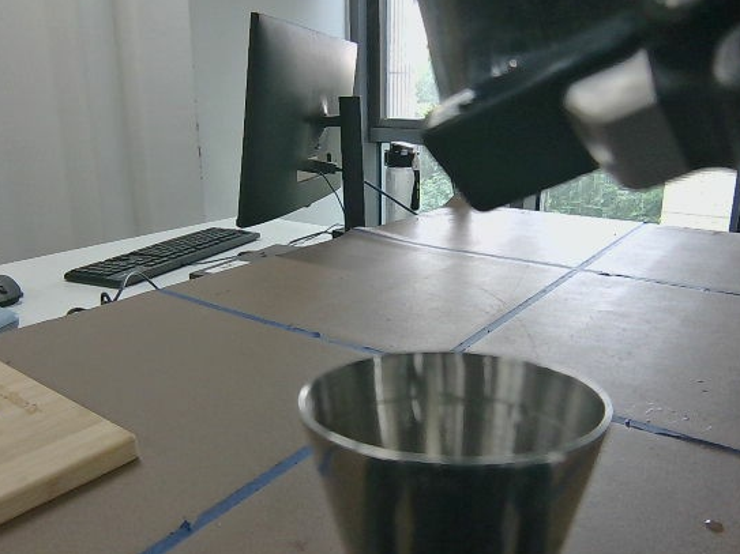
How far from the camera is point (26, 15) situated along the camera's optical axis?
244.0 cm

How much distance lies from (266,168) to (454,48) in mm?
930

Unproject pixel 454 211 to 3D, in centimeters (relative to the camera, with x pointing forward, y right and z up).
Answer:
(131.8, 17.7, 13.7)

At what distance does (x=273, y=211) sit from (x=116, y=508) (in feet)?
2.413

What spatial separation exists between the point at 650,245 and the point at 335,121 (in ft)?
1.963

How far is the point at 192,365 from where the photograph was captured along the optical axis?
0.577 metres

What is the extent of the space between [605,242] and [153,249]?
90.7 centimetres

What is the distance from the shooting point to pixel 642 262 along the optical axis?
3.030ft

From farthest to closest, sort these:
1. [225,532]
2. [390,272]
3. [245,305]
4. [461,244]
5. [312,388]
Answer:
[461,244]
[390,272]
[245,305]
[225,532]
[312,388]

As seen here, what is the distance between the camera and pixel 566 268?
884 millimetres

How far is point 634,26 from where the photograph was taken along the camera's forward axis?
0.298 ft

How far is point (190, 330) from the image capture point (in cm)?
66.3

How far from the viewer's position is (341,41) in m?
1.220

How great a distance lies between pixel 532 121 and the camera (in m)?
0.106

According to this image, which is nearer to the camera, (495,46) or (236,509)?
(495,46)

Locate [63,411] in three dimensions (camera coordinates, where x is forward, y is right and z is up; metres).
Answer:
(0.459, -0.219, -0.097)

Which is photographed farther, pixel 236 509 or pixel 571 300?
pixel 571 300

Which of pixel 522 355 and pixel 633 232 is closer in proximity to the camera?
pixel 522 355

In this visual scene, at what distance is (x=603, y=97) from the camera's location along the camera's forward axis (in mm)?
93

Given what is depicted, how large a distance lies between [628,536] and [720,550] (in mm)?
47

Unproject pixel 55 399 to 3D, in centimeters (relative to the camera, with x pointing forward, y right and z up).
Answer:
(47.6, -23.3, -9.1)

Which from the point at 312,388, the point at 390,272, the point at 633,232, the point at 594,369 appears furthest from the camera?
the point at 633,232

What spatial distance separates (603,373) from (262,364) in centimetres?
30.4
